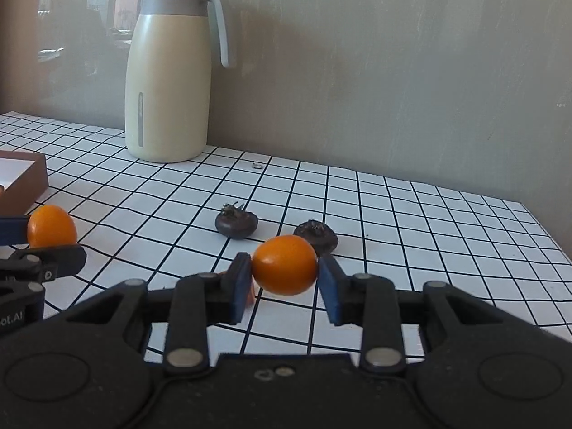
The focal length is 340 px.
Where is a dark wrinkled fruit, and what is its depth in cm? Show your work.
Location: (237, 224)
Edges: (217, 215), (254, 231)
Apparent size = sqrt((254 - 217)^2 + (231 - 215)^2) = 40 px
True size ≈ 4.1 cm
Depth = focal length * true size / apparent size = 340 * 4.1 / 40 = 34.8 cm
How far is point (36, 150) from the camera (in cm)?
45.2
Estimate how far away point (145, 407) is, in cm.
4.2
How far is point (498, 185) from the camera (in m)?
0.543
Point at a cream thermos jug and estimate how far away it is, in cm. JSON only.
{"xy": [169, 61], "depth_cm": 42.0}
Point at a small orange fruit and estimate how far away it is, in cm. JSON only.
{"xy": [50, 226], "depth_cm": 16.2}
